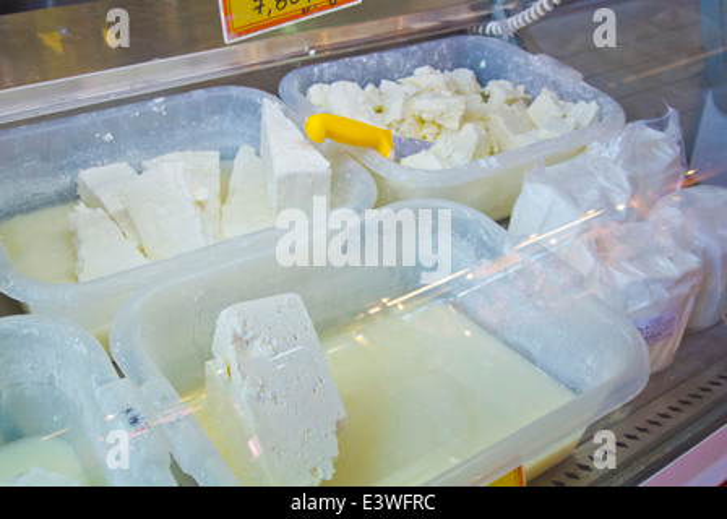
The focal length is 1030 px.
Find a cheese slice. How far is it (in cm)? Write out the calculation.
Pixel: (276, 391)
Endpoints: (253, 300), (299, 484)
Span in the image = √((299 − 253)² + (484 − 300)²) = 190 px
Physical span ≈ 11.9 cm
Depth = focal length × physical span ÷ span in the image = 1030 × 11.9 ÷ 190 = 64.5 cm
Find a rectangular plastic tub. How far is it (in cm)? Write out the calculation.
Pixel: (391, 370)
Endpoints: (114, 346), (645, 356)
Span in the image = √((645 − 114)² + (356 − 346)²) = 531 px
Physical span ≈ 38.4 cm
Depth = focal length × physical span ÷ span in the image = 1030 × 38.4 ÷ 531 = 74.5 cm
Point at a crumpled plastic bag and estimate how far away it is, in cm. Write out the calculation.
Pixel: (604, 180)
Endpoints: (508, 226), (682, 145)
Span in the image = √((682 − 508)² + (226 − 145)²) = 192 px
Physical span ≈ 16.1 cm
Depth = focal length × physical span ÷ span in the image = 1030 × 16.1 ÷ 192 = 86.4 cm
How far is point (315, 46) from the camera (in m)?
0.961
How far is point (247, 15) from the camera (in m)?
0.819
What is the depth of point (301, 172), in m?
0.812
